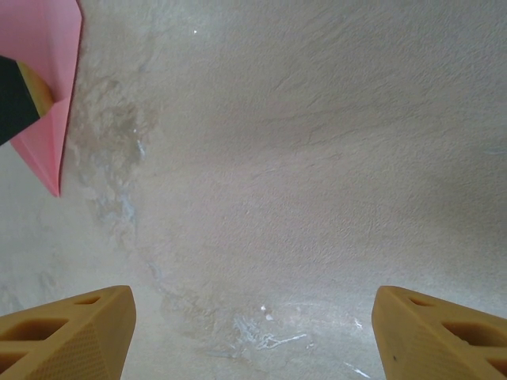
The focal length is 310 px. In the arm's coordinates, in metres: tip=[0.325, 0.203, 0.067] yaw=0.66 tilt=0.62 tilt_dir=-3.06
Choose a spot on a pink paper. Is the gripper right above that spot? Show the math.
Pink paper: at (40, 29)
Going straight down, the gripper lands at: (317, 248)
Error right in the image ≈ -0.212 m
Error up in the image ≈ 0.129 m
Image right, in the arm's axes = (cos(yaw), sin(yaw)) = (cos(0.66), sin(0.66)) = (0.790, 0.613)
Image up, in the arm's axes = (-sin(yaw), cos(yaw)) = (-0.613, 0.790)
Move = error right · image right + error up · image up = -0.212 · (0.790, 0.613) + 0.129 · (-0.613, 0.790) = (-0.247, -0.028) m
Target = tip + move = (0.325, 0.203) + (-0.247, -0.028) = (0.078, 0.175) m
Distance to move = √((-0.247)² + (-0.028)²) = 0.249 m
Lined up (within 0.02 m)? 0.249 ≥ 0.02, so no
